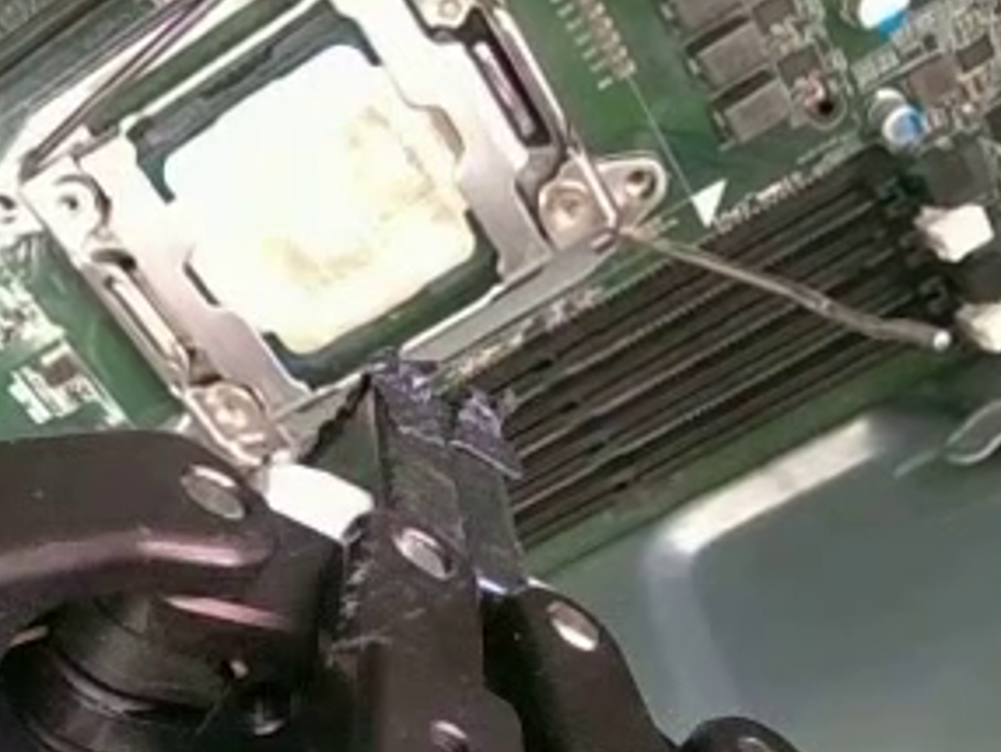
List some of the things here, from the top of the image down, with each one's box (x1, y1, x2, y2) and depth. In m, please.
1. cylindrical capacitor: [868, 87, 931, 157], 0.224 m
2. black RAM slot: [472, 157, 934, 542], 0.258 m

